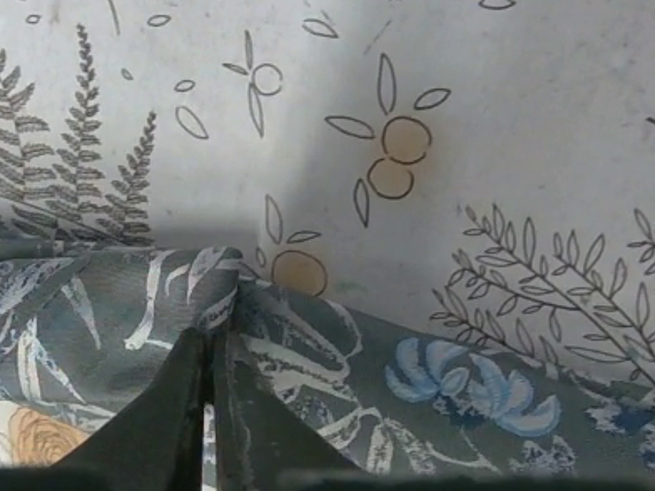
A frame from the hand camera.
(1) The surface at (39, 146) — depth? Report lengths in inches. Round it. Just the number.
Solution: 7
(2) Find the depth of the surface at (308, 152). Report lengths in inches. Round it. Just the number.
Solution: 6
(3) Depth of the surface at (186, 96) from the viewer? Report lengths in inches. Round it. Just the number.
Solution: 6
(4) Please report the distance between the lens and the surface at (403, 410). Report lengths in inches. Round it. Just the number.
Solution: 6
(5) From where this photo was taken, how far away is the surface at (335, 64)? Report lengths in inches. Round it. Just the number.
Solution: 6
